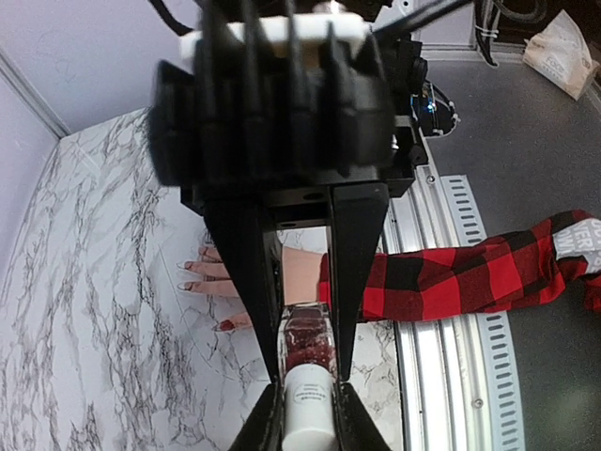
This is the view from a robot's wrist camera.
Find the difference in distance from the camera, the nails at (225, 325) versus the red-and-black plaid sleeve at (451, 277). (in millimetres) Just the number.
45

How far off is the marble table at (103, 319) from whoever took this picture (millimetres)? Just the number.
366

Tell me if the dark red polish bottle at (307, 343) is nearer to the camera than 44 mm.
No

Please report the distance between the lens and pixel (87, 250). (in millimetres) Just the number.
425

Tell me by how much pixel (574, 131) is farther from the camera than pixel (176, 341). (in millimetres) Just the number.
54

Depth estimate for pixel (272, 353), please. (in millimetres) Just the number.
112

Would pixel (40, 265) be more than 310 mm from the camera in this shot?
Yes

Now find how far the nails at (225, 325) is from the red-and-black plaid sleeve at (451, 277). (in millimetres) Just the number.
235

